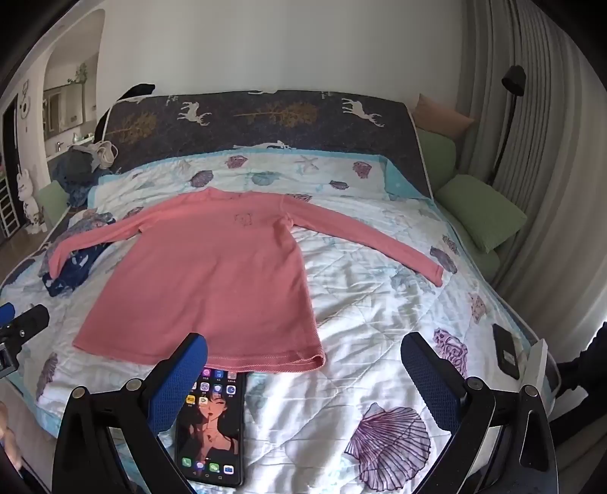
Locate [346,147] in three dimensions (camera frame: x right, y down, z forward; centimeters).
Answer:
(19.9, -56.9, 102.1)

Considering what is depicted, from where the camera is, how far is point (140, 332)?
249mm

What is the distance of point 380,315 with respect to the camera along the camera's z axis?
321mm

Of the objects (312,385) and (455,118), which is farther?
(455,118)

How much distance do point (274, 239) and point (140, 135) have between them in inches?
48.86

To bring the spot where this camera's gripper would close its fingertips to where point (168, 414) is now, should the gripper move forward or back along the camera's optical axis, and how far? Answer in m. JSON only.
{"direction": "back", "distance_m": 0.068}

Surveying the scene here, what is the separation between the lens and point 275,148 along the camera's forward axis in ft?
3.13

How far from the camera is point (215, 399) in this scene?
0.658ft

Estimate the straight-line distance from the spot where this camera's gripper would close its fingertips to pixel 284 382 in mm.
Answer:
141

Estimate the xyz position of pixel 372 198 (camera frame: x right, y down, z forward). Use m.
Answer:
(0.265, -0.264, 0.877)

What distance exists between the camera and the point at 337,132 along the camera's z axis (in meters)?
1.04

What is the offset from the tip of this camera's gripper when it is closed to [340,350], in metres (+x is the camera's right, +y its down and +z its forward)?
(0.042, 0.068, 0.142)

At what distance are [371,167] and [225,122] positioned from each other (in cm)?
78.3

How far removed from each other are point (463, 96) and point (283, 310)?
184.9 cm

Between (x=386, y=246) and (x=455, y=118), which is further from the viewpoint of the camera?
(x=455, y=118)

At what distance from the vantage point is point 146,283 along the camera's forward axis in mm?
318

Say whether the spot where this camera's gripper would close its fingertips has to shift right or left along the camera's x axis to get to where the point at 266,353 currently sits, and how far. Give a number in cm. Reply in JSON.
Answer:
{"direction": "left", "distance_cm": 4.5}

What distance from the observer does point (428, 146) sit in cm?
108.4

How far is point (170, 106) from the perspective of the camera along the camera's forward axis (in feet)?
3.18

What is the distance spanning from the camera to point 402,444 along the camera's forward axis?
17.5cm

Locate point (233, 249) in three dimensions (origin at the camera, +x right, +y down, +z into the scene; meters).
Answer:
(-0.130, -0.027, 0.405)

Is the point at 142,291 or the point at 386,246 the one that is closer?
the point at 142,291

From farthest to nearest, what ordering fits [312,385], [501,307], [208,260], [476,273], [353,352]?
[476,273], [501,307], [208,260], [353,352], [312,385]

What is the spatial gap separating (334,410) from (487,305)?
48.4 centimetres

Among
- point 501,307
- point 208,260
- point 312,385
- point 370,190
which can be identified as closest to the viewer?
point 312,385

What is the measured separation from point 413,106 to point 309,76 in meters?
0.70

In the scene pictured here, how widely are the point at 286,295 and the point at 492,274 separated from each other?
1032 mm
